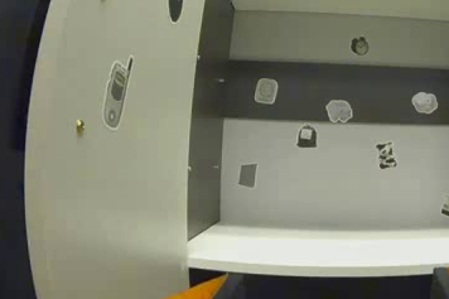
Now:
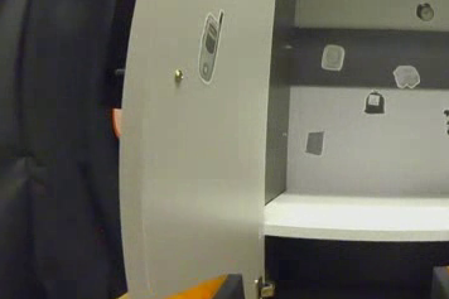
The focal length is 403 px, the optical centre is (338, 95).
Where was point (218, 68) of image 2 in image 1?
[127, 114]
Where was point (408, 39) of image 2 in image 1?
[342, 73]
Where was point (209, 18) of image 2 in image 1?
[116, 65]
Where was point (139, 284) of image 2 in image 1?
out of view
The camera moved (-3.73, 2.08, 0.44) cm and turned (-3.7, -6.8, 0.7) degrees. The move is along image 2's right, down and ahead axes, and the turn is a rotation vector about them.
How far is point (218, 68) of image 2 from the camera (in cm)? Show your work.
In image 1: (127, 114)
Lens distortion: too large to triangulate
Depth by eye ≈ 29.9 cm
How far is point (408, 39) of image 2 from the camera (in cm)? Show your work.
In image 1: (342, 73)
Lens distortion: too large to triangulate
Depth by eye ≈ 73.8 cm
